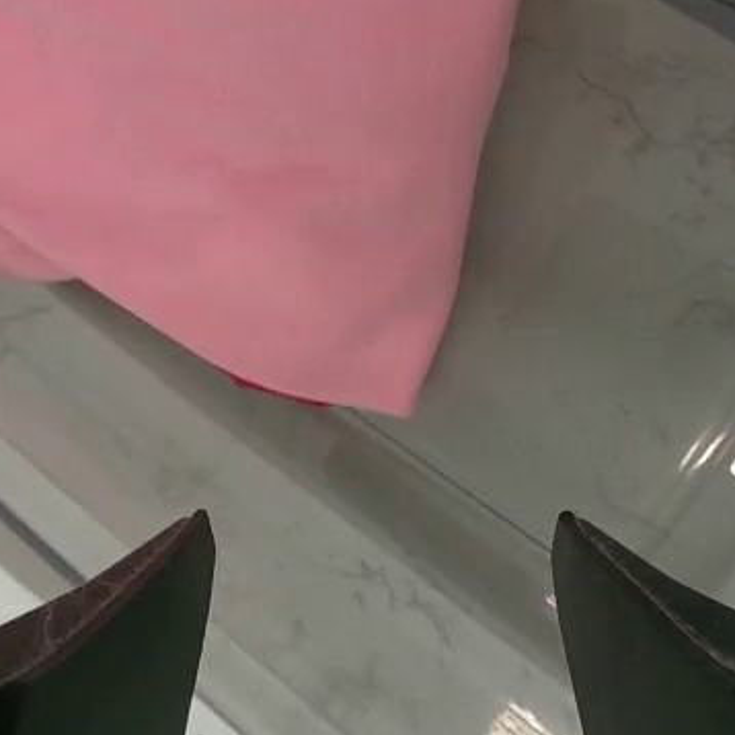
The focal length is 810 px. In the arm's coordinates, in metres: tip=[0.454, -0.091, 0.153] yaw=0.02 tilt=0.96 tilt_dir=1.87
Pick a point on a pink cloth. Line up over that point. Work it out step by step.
Pink cloth: at (218, 126)
Where the gripper would land: (526, 499)
Offset right in the picture: about -0.071 m
Offset up in the picture: about 0.108 m
Picture right, in the arm's axes = (cos(yaw), sin(yaw)) = (cos(0.02), sin(0.02)) = (1.000, 0.020)
Picture up, in the arm's axes = (-sin(yaw), cos(yaw)) = (-0.020, 1.000)
Move = offset right * picture right + offset up * picture up = -0.071 * (1.000, 0.020) + 0.108 * (-0.020, 1.000) = (-0.073, 0.107) m
Target = tip + move = (0.454, -0.091) + (-0.073, 0.107) = (0.381, 0.016) m
Length of the move = sqrt((-0.073)^2 + 0.107^2) = 0.130 m
Already lined up (within 0.02 m)? 0.130 >= 0.02, so no
